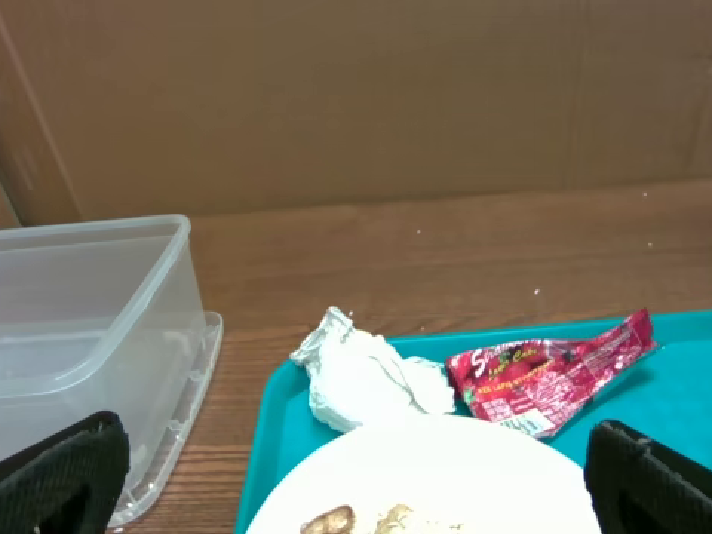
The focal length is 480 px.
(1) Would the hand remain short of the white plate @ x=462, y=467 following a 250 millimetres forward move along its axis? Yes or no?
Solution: no
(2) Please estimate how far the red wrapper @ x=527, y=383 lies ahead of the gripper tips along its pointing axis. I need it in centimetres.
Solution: 17.3 centimetres
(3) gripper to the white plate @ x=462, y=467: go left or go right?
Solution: right
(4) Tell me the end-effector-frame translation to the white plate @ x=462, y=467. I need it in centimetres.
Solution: right 5.5 centimetres, down 13.5 centimetres, forward 11.2 centimetres
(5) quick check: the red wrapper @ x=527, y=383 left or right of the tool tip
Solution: right
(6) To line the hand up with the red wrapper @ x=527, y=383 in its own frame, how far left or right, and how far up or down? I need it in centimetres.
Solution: right 10.8 centimetres, down 12.9 centimetres
